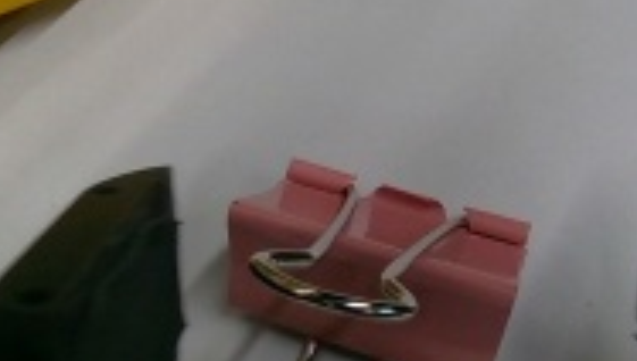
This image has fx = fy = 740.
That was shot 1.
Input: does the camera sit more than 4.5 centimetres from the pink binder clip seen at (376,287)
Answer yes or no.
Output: yes
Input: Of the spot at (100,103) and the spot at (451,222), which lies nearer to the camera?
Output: The spot at (451,222) is closer to the camera.
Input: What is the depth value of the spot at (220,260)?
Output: The spot at (220,260) sits about 12.6 centimetres away.
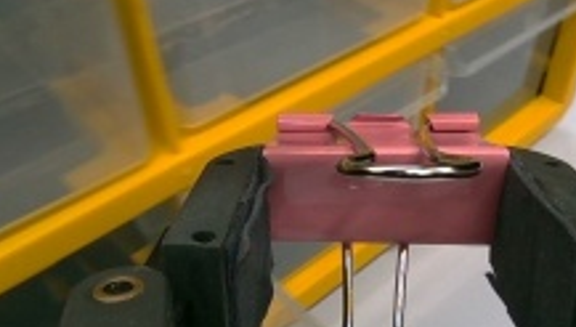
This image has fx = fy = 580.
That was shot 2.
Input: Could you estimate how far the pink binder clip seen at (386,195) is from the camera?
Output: About 9.7 centimetres.
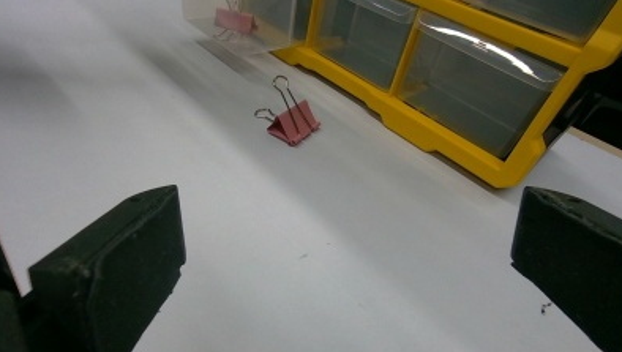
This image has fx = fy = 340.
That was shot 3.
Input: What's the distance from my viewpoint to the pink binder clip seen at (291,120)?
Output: 28.4 centimetres, roughly.
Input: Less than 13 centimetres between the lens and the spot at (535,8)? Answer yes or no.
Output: no
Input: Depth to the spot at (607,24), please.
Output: Somewhere near 19.7 centimetres.
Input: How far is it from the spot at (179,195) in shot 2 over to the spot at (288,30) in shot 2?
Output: About 6.2 centimetres apart.
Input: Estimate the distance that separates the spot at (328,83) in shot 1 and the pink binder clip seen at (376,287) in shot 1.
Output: About 5.5 centimetres apart.
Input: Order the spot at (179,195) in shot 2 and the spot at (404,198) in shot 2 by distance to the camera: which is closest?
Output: That's the spot at (404,198) in shot 2.
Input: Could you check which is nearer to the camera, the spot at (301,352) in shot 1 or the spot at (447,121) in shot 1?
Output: The spot at (301,352) in shot 1 is closest.
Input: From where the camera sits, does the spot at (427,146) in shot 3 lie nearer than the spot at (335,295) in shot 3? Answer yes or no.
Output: no
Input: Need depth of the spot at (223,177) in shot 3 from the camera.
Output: 23.8 centimetres.
